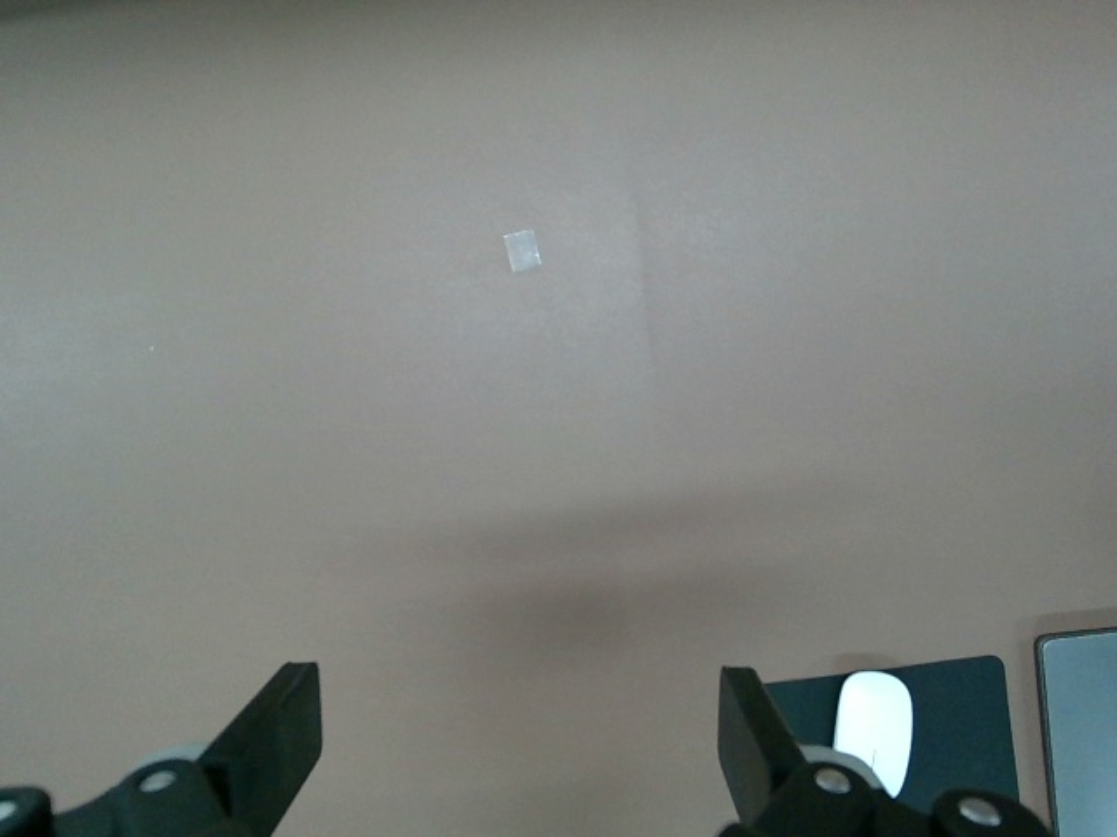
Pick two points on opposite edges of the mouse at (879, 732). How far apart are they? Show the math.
Real size ≈ 6.0 cm
Endpoints: (834, 727), (912, 736)
Apparent size = √((912 - 834)² + (736 - 727)²) = 79 px
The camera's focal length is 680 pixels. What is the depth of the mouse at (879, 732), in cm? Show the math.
Distance = focal length · real size / apparent size = 680 · 6.0 / 79 = 51.6 cm
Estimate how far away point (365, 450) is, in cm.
55.8
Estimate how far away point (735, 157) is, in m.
0.515
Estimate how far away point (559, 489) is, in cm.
55.0
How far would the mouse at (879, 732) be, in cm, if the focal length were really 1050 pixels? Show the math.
Distance = focal length · real size / apparent size = 1050 · 6.0 / 79 = 79.7 cm
